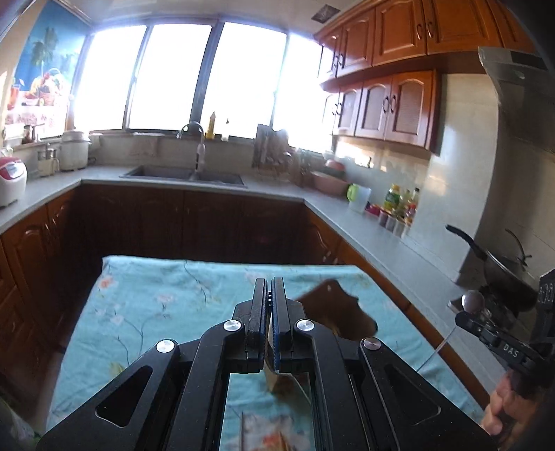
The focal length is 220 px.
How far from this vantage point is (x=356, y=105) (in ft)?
3.98

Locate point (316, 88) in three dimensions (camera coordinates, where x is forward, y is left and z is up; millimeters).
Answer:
(1628, -362, 1210)

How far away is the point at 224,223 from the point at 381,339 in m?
1.04

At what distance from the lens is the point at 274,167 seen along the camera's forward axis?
1559 mm

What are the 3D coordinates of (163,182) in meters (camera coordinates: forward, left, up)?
(1.056, 0.619, 0.238)

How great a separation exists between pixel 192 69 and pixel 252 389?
81.36 inches

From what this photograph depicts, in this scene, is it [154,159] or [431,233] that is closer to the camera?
[431,233]

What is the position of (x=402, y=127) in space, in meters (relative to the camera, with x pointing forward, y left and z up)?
(0.870, -0.630, 0.485)

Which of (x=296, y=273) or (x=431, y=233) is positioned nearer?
(x=296, y=273)

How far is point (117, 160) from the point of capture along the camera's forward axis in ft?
4.36

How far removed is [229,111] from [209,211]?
0.99 metres

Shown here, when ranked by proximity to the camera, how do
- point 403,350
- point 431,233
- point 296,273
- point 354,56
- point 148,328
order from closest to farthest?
point 148,328, point 403,350, point 296,273, point 431,233, point 354,56

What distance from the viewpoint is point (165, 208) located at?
1.11 metres

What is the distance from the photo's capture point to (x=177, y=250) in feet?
4.00

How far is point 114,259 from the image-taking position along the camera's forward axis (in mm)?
452

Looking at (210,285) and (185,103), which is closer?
(210,285)

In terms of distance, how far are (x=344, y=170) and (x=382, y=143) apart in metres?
0.68

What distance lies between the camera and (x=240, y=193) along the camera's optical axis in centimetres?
119.7

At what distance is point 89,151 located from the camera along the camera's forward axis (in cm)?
116.0

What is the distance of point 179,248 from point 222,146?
2.713 ft

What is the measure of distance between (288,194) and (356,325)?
109.1 centimetres

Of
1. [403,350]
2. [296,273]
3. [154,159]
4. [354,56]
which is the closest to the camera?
[403,350]

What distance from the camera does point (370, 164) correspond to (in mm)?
1505
